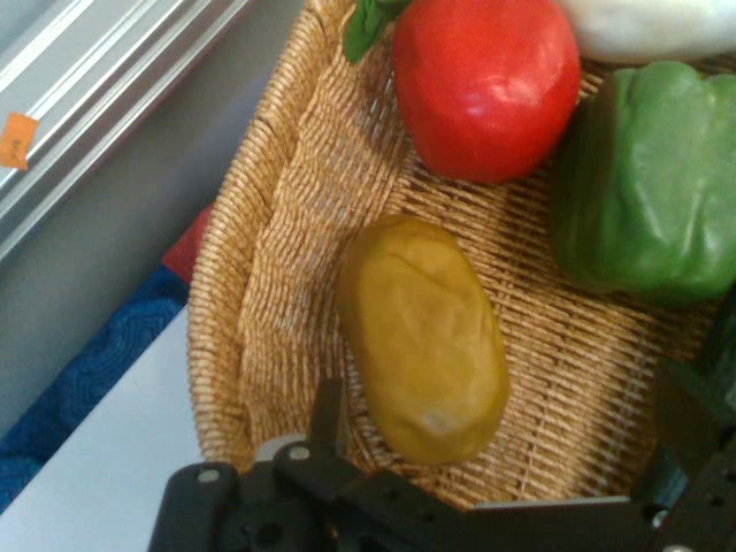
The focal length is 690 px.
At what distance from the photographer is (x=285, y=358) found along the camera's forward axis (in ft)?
0.884

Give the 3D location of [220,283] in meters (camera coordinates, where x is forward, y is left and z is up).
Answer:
(0.226, 0.048, -0.003)

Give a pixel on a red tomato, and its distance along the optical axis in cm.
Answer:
(487, 84), 24.4 cm

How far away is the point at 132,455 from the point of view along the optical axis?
11.35 inches

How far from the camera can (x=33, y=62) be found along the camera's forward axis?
1.302 feet

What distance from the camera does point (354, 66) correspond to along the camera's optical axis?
290 millimetres

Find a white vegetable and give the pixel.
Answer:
(644,24)

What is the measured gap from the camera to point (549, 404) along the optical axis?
27.4 centimetres

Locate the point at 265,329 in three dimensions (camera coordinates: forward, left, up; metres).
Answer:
(0.259, 0.039, -0.020)

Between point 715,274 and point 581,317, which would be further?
point 581,317

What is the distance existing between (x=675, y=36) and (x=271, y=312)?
192 millimetres

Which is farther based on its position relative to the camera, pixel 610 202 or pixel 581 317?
pixel 581 317

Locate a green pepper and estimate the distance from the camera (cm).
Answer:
[651,184], 22.8 cm

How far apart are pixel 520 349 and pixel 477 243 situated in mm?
48

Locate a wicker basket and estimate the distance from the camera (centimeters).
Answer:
[277,265], 26.3 centimeters

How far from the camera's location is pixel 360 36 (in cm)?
28.6

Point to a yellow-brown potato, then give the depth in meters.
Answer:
[422,338], 0.226 meters

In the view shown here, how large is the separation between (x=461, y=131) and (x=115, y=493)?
0.651ft

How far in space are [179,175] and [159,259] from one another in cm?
9.0

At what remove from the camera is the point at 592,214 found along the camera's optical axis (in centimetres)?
24.2

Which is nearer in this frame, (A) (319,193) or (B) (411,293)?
(B) (411,293)

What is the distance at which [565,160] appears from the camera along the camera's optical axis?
27.0 centimetres
